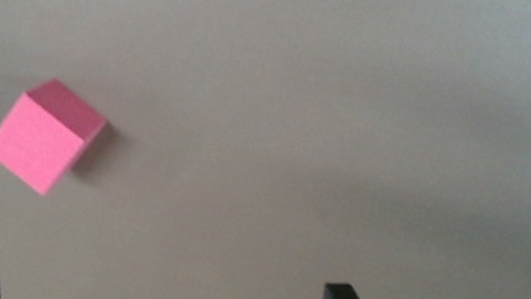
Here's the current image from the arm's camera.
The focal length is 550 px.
Could you tell me whether the pink block at column 48, row 126 would fit into a gap 1.1 inches wide? Write 1 for yes and 0 for no. 0
Give the depth of the pink block at column 48, row 126 relative to the camera. Tell me briefly. 16.5 inches or so.
